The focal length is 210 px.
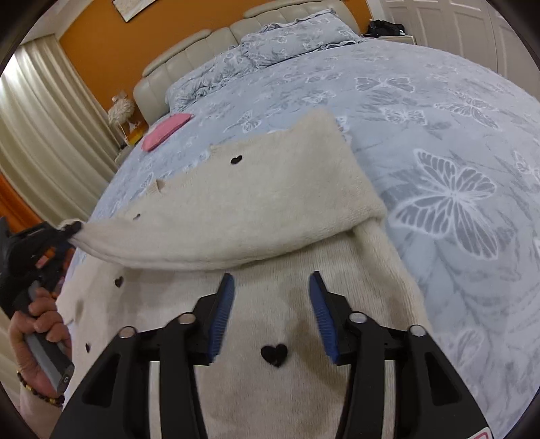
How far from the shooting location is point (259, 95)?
1.730 feet

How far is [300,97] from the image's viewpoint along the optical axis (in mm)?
395

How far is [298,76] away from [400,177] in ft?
1.836

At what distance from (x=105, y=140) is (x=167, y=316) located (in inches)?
83.01

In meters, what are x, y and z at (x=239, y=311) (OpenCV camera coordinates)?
(-0.024, 0.065, 0.151)

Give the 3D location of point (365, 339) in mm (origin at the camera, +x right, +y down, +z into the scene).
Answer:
(34, 40, 62)

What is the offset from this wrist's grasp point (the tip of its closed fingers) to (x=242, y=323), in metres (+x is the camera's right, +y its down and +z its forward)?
(-0.022, 0.035, 0.015)

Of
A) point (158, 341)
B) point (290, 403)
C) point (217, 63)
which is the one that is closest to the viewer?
point (158, 341)

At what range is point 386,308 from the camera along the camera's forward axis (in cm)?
10.9

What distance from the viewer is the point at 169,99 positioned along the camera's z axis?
1.087 m

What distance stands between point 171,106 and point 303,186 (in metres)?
1.296

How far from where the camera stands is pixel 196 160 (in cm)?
39.2

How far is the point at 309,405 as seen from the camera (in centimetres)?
9.1

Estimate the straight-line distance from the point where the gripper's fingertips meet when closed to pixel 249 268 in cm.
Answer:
4.8

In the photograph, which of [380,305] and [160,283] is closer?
[380,305]

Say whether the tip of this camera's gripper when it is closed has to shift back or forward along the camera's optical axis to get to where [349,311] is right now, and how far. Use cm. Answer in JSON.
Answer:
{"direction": "back", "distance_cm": 4.8}

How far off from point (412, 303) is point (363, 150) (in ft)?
0.599

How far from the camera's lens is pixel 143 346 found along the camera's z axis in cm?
6.1

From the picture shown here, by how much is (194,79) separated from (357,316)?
4.605 ft

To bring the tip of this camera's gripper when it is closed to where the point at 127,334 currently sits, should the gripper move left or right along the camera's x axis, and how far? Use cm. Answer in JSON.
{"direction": "left", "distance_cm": 5.8}

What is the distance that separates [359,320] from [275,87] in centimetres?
63.7

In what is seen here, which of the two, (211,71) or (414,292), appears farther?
(211,71)

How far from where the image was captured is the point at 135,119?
1.459 m

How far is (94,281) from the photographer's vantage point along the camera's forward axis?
0.936 ft

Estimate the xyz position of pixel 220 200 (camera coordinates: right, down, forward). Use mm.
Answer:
(-60, -33, 247)

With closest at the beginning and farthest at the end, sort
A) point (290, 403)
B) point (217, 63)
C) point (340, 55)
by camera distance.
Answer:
point (290, 403) → point (340, 55) → point (217, 63)

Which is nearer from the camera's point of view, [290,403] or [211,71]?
[290,403]
